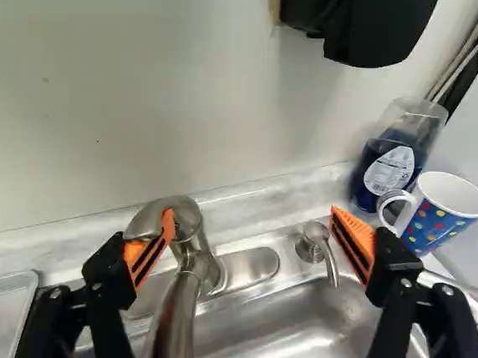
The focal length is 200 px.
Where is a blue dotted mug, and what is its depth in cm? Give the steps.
Location: (444, 204)
Endpoints: (416, 183), (452, 237)
Apparent size = sqrt((452 - 416)**2 + (237 - 183)**2) = 65 px
Real size ~ 9.3 cm
Distance from the camera = focal length * real size / apparent size = 200 * 9.3 / 65 = 28.6 cm
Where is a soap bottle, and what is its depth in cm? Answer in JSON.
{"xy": [398, 147], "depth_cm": 29.7}
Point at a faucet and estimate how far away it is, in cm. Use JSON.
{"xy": [173, 345], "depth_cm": 12.2}
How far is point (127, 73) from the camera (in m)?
0.208
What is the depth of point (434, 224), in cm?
28.1
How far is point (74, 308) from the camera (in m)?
0.102
